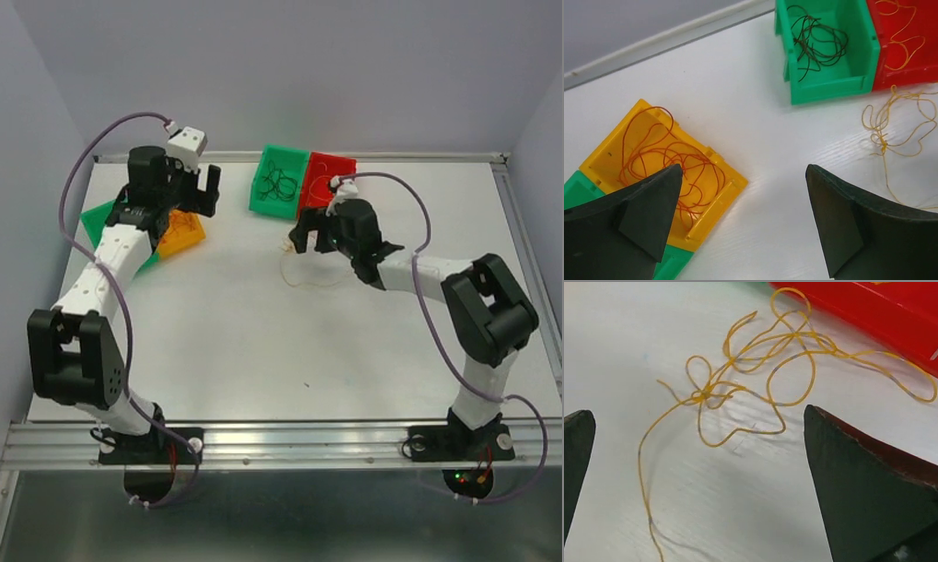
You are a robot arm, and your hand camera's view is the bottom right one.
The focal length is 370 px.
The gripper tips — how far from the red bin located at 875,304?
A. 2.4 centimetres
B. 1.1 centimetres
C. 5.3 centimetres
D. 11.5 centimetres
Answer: D
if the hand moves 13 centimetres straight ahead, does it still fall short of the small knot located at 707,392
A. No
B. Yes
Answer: A
